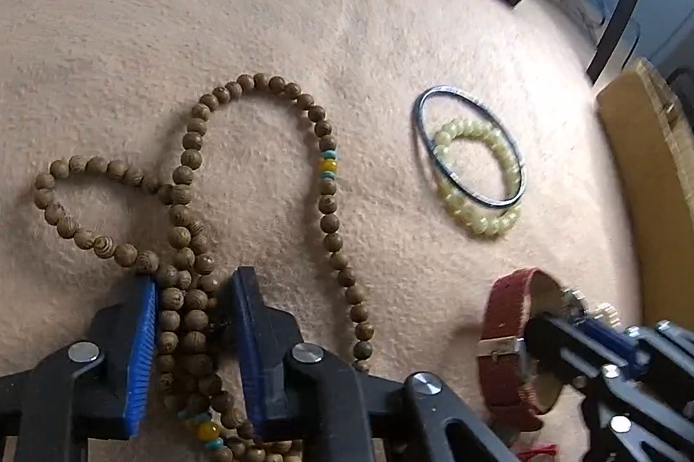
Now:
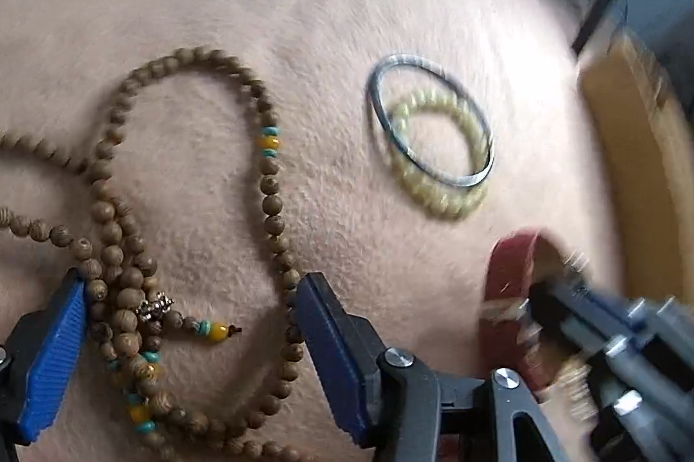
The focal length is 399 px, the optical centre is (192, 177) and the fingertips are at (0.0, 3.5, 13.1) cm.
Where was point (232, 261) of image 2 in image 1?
[292, 281]
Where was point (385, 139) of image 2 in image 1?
[431, 165]
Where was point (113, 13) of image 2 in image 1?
[172, 37]
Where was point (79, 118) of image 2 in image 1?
[149, 141]
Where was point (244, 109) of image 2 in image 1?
[305, 134]
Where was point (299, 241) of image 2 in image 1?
[360, 258]
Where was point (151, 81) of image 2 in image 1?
[218, 106]
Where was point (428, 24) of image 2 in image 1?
[460, 55]
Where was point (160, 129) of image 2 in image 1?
[228, 153]
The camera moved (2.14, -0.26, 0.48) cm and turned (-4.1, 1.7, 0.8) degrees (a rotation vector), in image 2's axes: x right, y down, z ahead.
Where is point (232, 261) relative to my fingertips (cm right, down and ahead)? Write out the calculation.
Same point in image 1: (292, 281)
Lens distortion: too large to triangulate
Depth ≈ 13.8 cm
Right of the camera = (x − centre x) × depth ÷ focal length = (232 − 192) × 13.8 ÷ 399 = 1.4 cm
Down from the camera = (y − centre y) × depth ÷ focal length = (261 − 177) × 13.8 ÷ 399 = 2.9 cm
Offset = (right, down, depth) − fingertips = (1.4, 2.9, 13.8) − (0.0, 3.5, 13.1) = (1.4, -0.6, 0.7) cm
If I closed now, would that point be between the fingertips? maybe
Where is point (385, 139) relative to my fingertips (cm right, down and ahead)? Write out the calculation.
Same point in image 1: (431, 165)
Lens distortion: too large to triangulate
Depth ≈ 15.9 cm
Right of the camera ≈ 8.5 cm
Down from the camera ≈ -1.7 cm
Offset = (right, down, depth) − fingertips = (8.5, -1.7, 15.9) − (0.0, 3.5, 13.1) = (8.5, -5.2, 2.8) cm
If I closed now, would that point be between the fingertips? no
